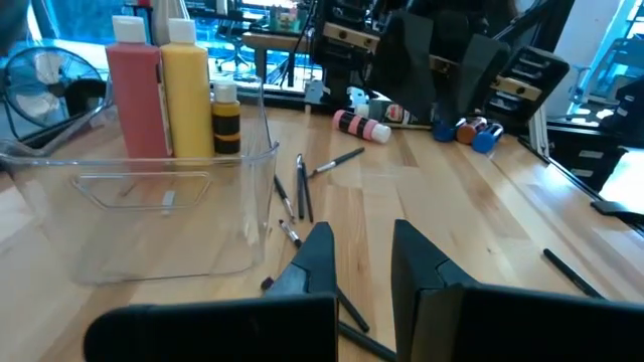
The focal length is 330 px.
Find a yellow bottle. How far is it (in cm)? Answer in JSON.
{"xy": [184, 56], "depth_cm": 33.8}
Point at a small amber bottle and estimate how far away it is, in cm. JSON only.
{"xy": [226, 110], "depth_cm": 38.9}
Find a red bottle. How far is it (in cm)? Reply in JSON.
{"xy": [133, 55], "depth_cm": 31.5}
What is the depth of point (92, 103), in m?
0.546
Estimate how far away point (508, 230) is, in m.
0.350
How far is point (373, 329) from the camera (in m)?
0.228
